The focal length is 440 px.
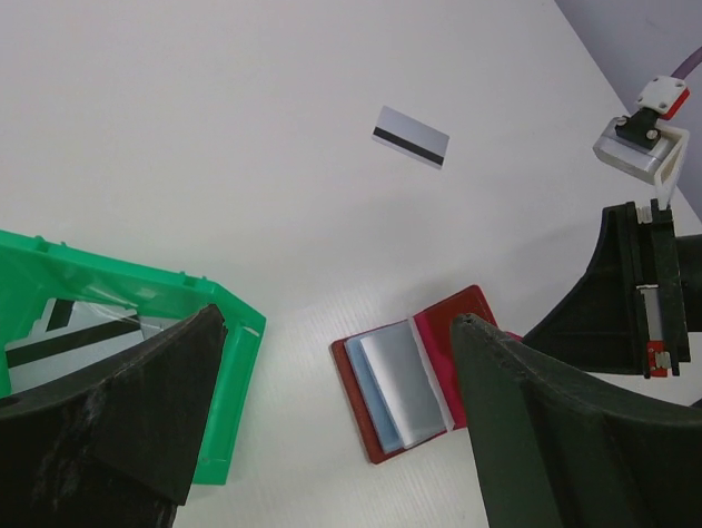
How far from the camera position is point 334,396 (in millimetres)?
358

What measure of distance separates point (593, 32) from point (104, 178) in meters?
0.733

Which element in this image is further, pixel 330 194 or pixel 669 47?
pixel 669 47

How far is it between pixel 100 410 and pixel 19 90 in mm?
430

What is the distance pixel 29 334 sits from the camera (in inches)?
12.09

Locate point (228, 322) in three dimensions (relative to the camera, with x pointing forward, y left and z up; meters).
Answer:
(0.314, 0.088, -0.042)

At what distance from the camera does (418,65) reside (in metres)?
0.544

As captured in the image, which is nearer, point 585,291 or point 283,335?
point 585,291

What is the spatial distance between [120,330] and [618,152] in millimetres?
360

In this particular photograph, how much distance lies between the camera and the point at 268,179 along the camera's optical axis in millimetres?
420

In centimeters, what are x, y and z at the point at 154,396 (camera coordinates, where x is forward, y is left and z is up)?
(10.3, 4.7, -3.2)

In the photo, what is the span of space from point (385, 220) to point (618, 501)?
0.387 metres

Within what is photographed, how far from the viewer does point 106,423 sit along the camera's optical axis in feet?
0.273

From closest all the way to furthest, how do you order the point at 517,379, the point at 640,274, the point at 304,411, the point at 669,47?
the point at 517,379
the point at 640,274
the point at 304,411
the point at 669,47

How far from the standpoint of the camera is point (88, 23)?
0.431 m

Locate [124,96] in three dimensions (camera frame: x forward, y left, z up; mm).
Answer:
(411, 215, 158)

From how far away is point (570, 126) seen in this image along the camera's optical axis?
1.906 ft

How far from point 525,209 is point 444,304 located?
0.178 metres

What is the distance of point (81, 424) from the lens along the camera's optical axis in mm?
76

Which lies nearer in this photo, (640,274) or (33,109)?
(640,274)

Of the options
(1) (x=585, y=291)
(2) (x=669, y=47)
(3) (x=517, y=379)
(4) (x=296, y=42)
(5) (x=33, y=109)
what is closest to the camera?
(3) (x=517, y=379)

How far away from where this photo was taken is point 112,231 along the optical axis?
14.16 inches

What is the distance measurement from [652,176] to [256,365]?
0.302m
